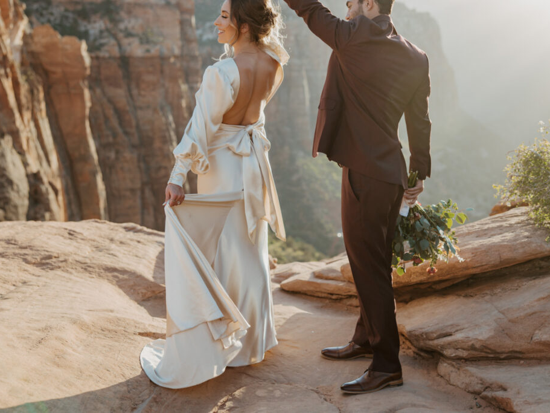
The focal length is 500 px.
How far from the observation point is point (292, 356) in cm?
337

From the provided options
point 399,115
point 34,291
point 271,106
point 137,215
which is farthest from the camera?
point 271,106

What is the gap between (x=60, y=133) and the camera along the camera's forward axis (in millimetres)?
21751

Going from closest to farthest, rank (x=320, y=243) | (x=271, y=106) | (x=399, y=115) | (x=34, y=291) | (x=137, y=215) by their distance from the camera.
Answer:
(x=399, y=115) → (x=34, y=291) → (x=137, y=215) → (x=320, y=243) → (x=271, y=106)

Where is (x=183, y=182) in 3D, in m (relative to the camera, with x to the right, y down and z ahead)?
(-0.53, -0.14, 2.92)

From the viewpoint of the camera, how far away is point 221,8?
294 centimetres

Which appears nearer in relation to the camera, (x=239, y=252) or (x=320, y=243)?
(x=239, y=252)

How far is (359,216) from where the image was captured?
276cm

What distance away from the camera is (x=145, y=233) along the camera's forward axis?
6.09m

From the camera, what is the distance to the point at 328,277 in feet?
16.6

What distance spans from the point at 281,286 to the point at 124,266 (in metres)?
1.63

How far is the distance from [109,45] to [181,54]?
229 inches

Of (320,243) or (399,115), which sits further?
(320,243)

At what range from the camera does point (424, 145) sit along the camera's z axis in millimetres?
2825

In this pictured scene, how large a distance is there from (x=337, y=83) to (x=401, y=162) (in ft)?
1.85

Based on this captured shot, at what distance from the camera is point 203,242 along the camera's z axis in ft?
9.85

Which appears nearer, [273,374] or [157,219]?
[273,374]

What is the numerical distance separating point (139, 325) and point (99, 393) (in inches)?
36.2

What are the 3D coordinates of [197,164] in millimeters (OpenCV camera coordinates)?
(-455, -247, 2943)

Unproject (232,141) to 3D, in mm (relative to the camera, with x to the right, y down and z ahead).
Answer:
(-260, -396, 3055)

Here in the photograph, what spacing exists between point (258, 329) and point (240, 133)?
122 centimetres

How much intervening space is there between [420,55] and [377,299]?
4.43 feet

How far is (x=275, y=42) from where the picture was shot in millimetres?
3088
